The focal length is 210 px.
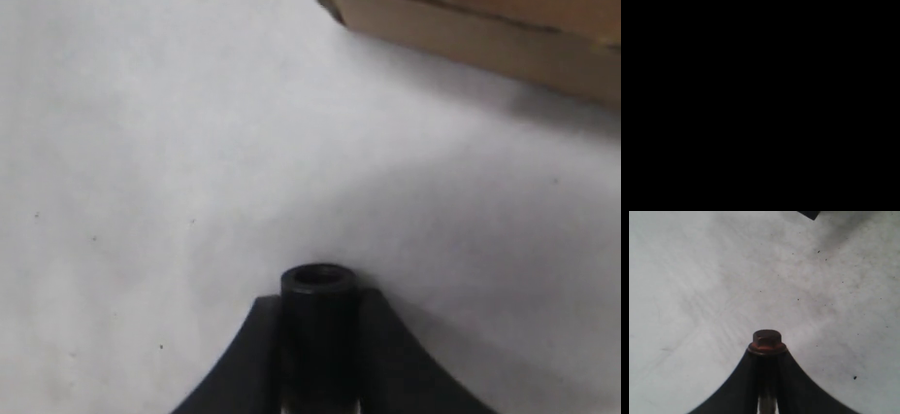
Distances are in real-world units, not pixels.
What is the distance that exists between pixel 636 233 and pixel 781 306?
202 millimetres

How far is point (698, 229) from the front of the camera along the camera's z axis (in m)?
0.258

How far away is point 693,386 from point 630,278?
149mm

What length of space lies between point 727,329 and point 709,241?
110mm

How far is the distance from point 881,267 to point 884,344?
8.5cm

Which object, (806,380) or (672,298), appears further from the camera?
(672,298)

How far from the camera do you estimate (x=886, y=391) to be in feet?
0.716

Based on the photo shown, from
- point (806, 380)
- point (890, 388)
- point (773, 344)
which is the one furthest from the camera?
point (890, 388)

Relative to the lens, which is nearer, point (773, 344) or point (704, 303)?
point (773, 344)

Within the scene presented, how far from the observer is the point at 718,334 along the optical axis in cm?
23.7

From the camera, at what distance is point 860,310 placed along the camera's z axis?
0.232 metres

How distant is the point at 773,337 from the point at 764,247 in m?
0.166

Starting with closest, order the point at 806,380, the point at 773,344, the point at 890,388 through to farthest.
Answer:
the point at 806,380 < the point at 773,344 < the point at 890,388

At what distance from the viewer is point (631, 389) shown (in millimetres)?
234

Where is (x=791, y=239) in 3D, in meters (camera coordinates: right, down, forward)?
(0.032, -0.076, 0.249)

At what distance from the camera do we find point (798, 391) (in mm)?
73

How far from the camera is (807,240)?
0.248 meters

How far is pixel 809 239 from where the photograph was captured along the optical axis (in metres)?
0.248

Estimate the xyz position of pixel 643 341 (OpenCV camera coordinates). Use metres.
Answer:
(-0.139, 0.043, 0.241)

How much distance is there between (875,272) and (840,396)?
0.461ft

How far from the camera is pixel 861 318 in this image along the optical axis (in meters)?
0.230

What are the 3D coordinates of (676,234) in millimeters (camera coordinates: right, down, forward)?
(-109, -85, 259)

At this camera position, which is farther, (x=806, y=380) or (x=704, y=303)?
(x=704, y=303)
